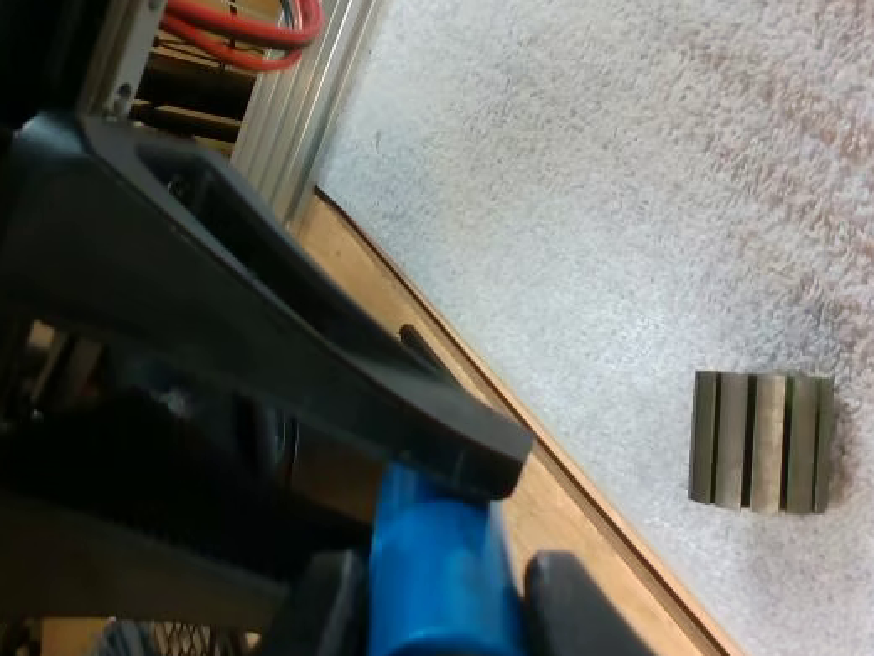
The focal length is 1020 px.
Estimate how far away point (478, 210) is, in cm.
46.2
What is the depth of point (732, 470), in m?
0.302
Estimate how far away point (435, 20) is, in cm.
49.8
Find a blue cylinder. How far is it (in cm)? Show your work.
Position in the image: (443, 596)
Edge pixels: (370, 592), (514, 589)
Size in the image = √((514 - 370)² + (592 - 589)²) = 144 px
Actual size ≈ 1.4 cm
Depth = focal length × actual size / size in the image = 1020 × 1.4 / 144 = 9.9 cm
